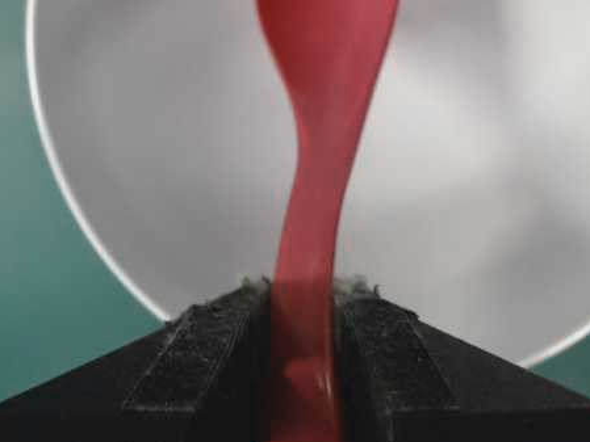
the depth at the surface at (44,294)?
[a] 0.57 m
[b] 0.30 m
[c] 0.15 m
b
the depth at the surface at (111,283)?
[a] 0.29 m
[b] 0.53 m
a
the depth at the surface at (270,147)?
[a] 0.42 m
[b] 0.24 m
b
the depth at the surface at (499,120)?
[a] 0.36 m
[b] 0.14 m
[c] 0.09 m
[d] 0.22 m
d
the depth at the surface at (90,247)?
[a] 0.29 m
[b] 0.43 m
[c] 0.19 m
[d] 0.65 m
a
the depth at the surface at (321,217)?
[a] 0.16 m
[b] 0.09 m
a
What distance is the surface at (578,272) from the camera at?
[a] 0.39 m
[b] 0.19 m
b
Using depth, how far is the surface at (44,294) from the surface at (499,120)?
[a] 0.09 m
[b] 0.31 m
[c] 0.17 m
c
